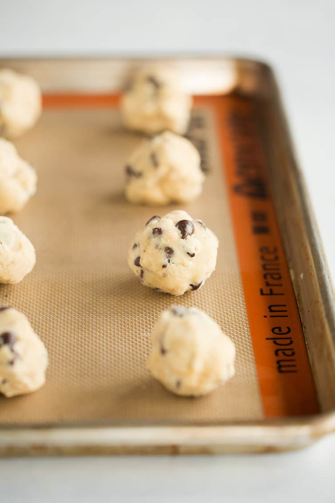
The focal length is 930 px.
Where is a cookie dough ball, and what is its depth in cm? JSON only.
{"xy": [173, 253], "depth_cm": 40.9}
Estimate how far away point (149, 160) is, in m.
0.461
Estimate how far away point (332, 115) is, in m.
0.548
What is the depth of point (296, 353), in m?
0.399
